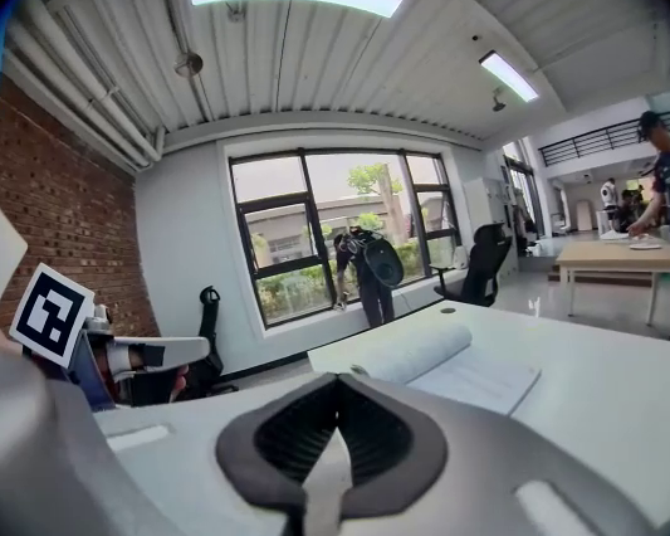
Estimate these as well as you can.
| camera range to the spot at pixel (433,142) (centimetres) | 270.1 |
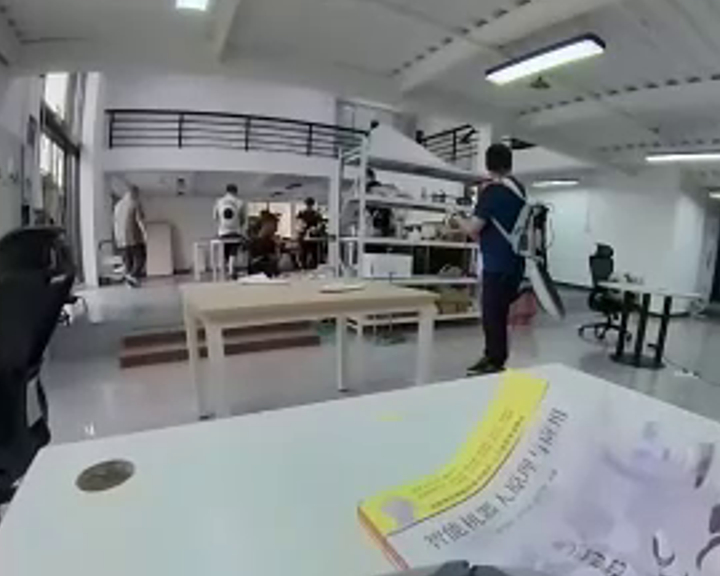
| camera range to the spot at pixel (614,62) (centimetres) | 323.0 |
